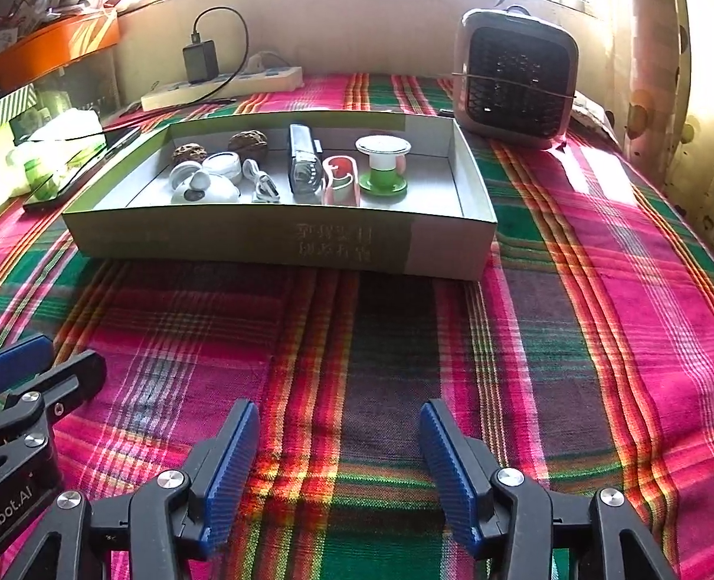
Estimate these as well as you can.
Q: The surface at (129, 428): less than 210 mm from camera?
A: yes
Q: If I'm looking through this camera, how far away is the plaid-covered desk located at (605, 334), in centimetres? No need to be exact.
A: 15
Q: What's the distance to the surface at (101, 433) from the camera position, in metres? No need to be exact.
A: 0.11
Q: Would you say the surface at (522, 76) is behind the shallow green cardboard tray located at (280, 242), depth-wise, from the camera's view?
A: yes
